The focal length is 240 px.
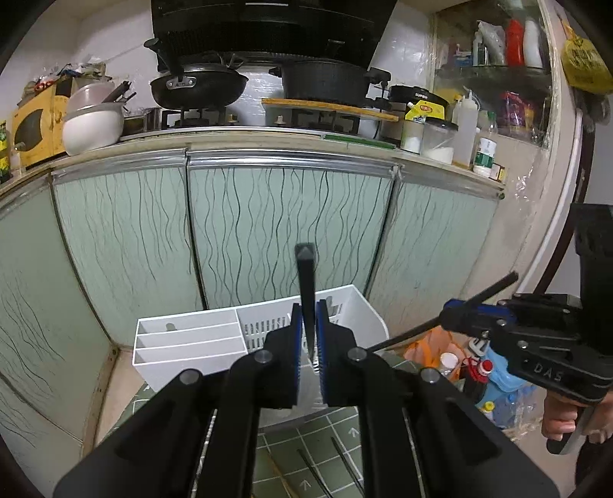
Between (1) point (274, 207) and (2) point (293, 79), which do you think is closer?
(1) point (274, 207)

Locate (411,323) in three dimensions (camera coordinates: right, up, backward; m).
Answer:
(0.379, -0.252, -0.766)

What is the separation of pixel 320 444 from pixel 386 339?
0.622 ft

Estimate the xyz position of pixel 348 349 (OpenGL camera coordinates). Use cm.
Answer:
(1.6, -3.6, -8.2)

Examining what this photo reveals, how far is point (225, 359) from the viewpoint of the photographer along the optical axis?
17.1 cm

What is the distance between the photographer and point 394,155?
464 mm

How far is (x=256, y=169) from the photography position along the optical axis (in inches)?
17.37

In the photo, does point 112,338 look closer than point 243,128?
No

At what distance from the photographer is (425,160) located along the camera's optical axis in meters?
0.474

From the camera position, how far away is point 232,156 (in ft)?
1.377

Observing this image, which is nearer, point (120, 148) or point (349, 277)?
point (120, 148)

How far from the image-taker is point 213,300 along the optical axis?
0.592 m

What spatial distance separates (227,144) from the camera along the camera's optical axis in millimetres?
408

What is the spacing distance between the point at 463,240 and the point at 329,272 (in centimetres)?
43.5

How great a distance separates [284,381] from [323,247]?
1.612ft

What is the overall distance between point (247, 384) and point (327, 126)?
2.637ft

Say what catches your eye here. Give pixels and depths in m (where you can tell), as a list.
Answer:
- white utensil caddy (184, 345): 0.168 m
- black chopstick (307, 280)

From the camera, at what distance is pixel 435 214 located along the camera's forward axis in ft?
1.777
